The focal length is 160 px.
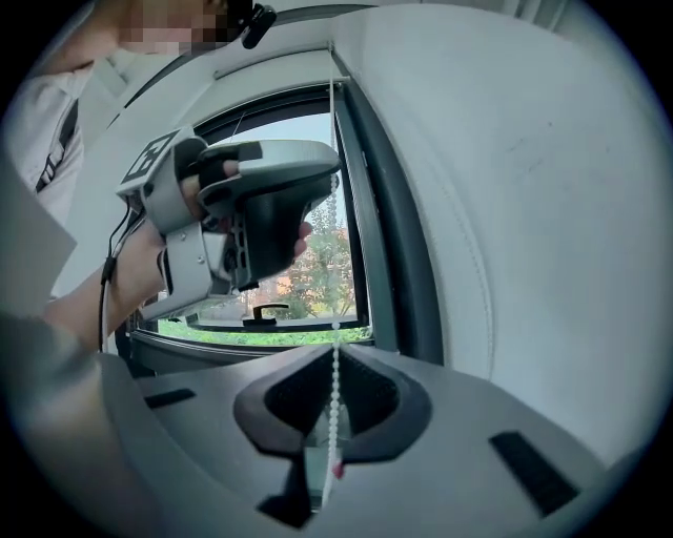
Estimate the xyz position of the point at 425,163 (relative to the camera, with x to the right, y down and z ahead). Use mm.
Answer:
(112, -130, 165)

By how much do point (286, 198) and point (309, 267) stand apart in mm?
338

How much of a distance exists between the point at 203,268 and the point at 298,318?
417 mm

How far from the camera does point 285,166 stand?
9.3 centimetres

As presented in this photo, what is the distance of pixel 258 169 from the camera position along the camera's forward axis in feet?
0.28

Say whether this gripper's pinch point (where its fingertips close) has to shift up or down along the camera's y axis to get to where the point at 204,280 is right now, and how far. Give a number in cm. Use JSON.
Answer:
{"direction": "up", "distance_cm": 4.4}

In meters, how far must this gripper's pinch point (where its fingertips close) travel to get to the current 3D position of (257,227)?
0.11

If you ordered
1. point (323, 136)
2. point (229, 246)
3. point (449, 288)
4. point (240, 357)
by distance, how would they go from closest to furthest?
point (229, 246) < point (449, 288) < point (240, 357) < point (323, 136)

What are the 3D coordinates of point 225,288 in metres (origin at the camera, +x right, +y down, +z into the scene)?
(-0.081, 0.016, 0.101)

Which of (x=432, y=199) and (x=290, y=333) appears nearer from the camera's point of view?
(x=432, y=199)

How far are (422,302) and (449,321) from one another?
1.60 inches

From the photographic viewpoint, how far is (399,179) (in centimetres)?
22.4

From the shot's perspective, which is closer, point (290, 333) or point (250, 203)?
point (250, 203)

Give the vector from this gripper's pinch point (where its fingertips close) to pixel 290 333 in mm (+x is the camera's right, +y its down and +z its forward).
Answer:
(-136, 155, 348)

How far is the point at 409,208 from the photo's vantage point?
212mm

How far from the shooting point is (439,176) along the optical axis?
0.479 feet

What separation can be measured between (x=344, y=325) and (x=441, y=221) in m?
0.37

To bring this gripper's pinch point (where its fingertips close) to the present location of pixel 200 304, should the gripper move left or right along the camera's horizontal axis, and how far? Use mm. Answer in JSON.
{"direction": "left", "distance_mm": 82}

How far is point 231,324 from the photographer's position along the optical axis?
46.6 cm

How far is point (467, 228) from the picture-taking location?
12.1 cm

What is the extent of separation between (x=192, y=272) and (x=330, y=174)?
121 millimetres

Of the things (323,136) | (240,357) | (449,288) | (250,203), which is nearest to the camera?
(250,203)

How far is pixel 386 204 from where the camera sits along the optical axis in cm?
23.7

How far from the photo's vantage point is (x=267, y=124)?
45.9 centimetres

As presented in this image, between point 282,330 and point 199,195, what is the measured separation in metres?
0.45

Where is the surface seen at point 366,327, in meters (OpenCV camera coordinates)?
(0.085, 0.178, 0.437)

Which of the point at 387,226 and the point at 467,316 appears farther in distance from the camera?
the point at 387,226
